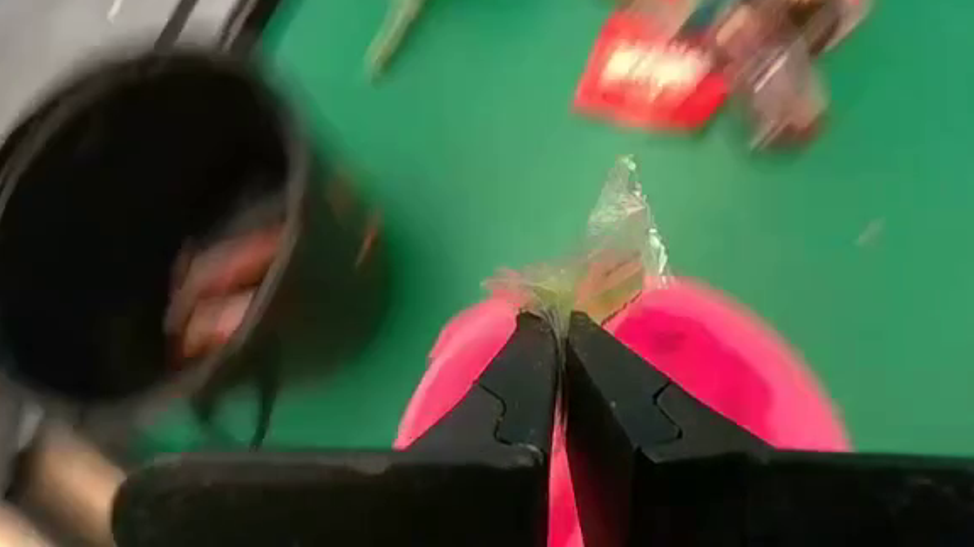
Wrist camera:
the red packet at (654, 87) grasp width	8.5 cm.
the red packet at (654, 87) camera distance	33.6 cm.
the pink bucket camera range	19.8 cm.
